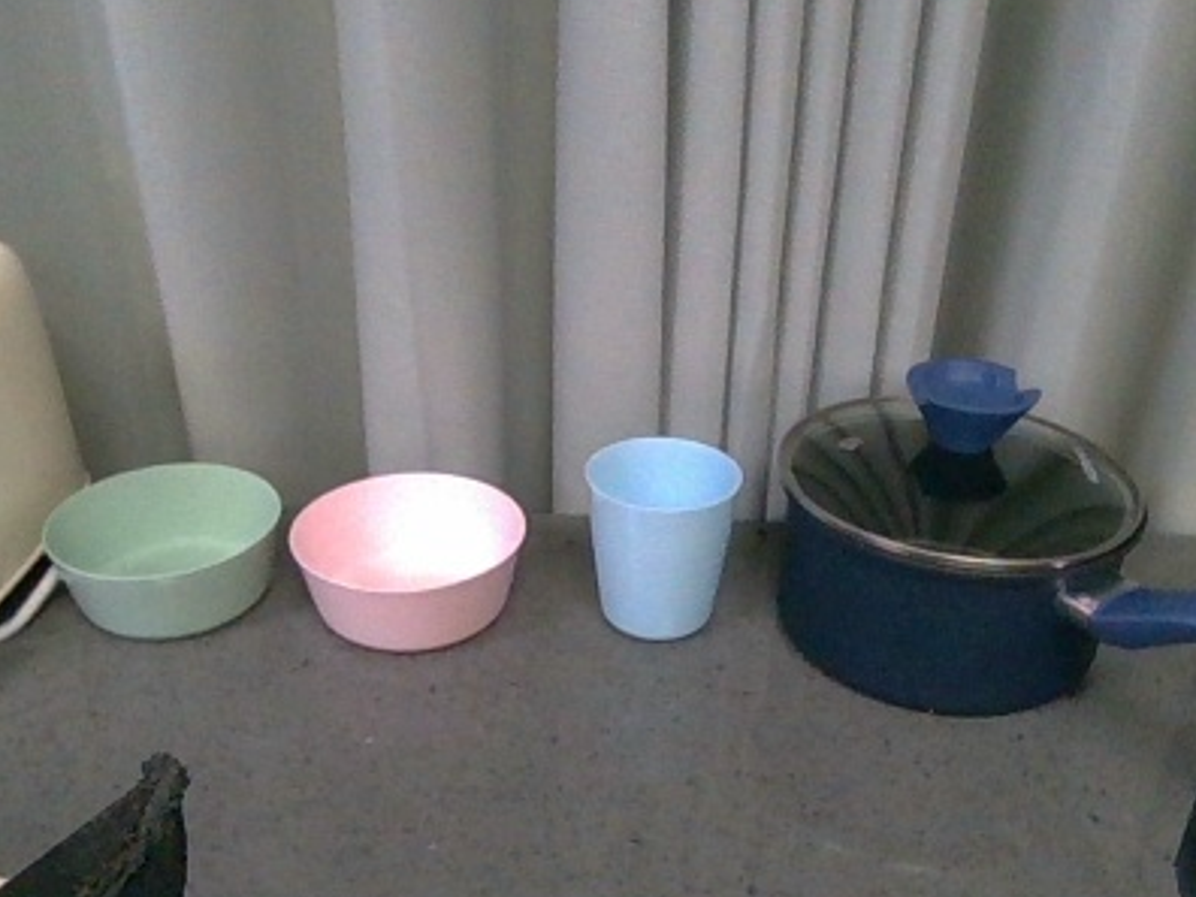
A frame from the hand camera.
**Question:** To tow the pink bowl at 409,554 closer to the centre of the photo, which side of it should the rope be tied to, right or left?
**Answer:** right

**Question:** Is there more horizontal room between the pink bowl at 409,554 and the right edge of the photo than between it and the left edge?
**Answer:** yes

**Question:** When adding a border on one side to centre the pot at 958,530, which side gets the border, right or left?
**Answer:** right

